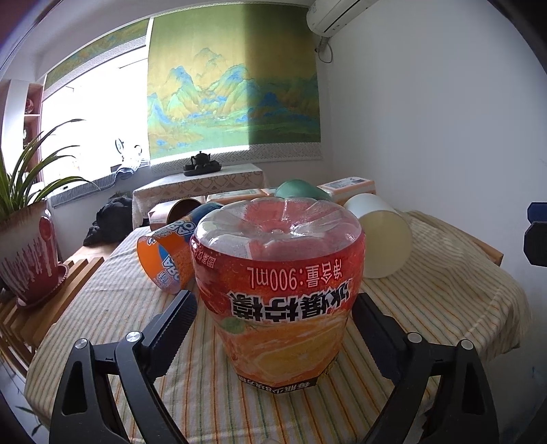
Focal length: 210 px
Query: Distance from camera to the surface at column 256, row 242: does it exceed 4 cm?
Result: Yes.
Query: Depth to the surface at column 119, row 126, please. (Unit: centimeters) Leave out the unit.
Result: 146.0
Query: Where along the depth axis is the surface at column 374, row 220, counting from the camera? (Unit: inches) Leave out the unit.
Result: 7.1
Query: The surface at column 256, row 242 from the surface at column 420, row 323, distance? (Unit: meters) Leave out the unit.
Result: 0.160
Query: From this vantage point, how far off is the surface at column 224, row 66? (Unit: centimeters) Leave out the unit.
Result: 128.9
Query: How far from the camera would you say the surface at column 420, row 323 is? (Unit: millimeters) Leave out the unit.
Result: 134
